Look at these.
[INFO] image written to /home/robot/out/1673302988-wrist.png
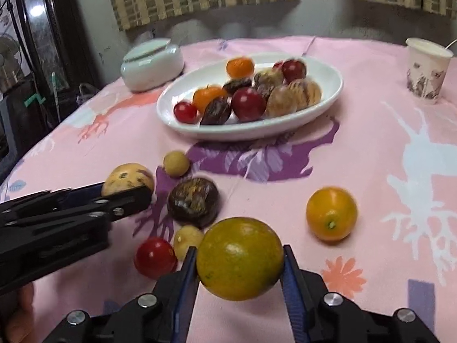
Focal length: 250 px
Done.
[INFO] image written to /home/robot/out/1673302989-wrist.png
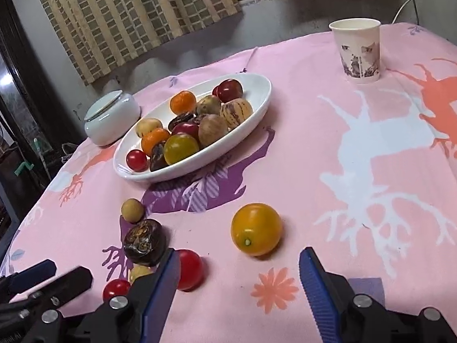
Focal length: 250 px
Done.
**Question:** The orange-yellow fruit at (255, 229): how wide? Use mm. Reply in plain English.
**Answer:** Around 38 millimeters, I'd say.

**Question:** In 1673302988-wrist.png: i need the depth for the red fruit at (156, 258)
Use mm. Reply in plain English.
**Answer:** Around 167 millimeters.

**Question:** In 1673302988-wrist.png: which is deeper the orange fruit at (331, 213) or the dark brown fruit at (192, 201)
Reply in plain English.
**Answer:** Looks like the dark brown fruit.

